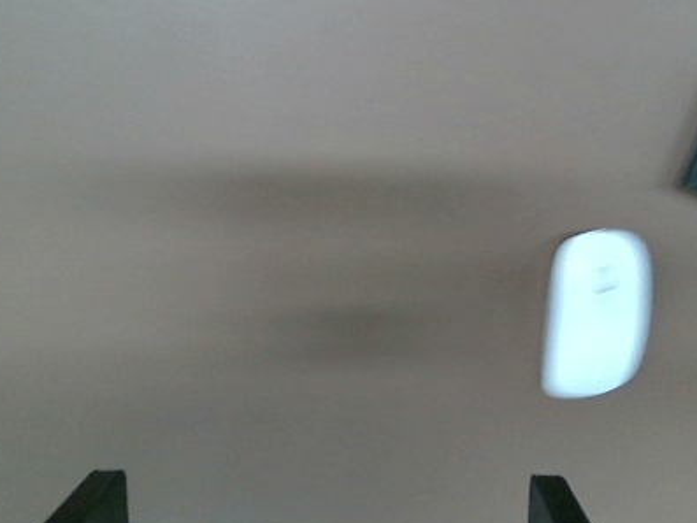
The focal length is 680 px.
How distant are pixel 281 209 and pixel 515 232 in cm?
14.4

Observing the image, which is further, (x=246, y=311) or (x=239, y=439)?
(x=239, y=439)

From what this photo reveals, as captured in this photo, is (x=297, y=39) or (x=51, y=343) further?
(x=51, y=343)

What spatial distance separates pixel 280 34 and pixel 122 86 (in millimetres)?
90

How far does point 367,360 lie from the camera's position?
43.6 centimetres

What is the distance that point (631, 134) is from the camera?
404mm

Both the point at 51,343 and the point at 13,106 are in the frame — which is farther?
the point at 51,343

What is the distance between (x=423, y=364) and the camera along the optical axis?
441 mm

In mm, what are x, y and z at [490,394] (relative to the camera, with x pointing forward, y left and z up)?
(453, -95, -88)

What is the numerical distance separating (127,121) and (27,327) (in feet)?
0.450

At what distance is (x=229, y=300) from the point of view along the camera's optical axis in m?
0.414

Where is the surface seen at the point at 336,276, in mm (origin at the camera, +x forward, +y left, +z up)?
(416, 7, -9)

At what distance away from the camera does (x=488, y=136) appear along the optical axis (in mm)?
397

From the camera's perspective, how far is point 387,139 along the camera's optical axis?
0.392 m

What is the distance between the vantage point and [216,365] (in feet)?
1.400

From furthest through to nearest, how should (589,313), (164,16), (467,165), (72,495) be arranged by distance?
1. (589,313)
2. (467,165)
3. (164,16)
4. (72,495)

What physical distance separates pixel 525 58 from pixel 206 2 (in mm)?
181

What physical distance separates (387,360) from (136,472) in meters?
0.176

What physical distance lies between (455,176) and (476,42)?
0.078 meters

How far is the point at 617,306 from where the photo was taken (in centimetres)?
43.0

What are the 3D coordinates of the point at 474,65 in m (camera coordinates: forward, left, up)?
(0.383, -0.073, 0.112)

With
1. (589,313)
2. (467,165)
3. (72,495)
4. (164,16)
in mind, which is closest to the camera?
(72,495)

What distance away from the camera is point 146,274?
404mm
